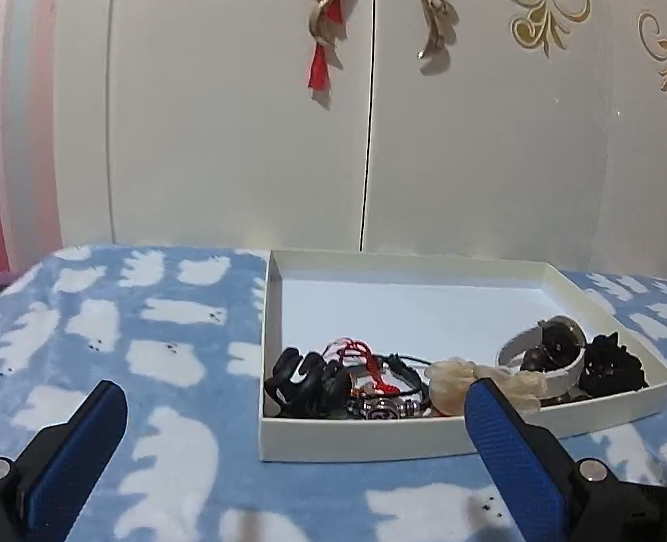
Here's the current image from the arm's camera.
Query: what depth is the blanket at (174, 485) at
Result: about 17.8 centimetres
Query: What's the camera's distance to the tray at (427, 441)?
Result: about 21.0 centimetres
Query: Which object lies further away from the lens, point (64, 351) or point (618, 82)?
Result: point (618, 82)
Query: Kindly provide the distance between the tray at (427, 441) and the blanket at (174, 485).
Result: about 13.7 centimetres
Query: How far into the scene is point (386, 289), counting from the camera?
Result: about 42.1 centimetres
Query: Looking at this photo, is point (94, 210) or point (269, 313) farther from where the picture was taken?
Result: point (94, 210)
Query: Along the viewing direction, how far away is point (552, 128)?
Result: about 49.1 centimetres
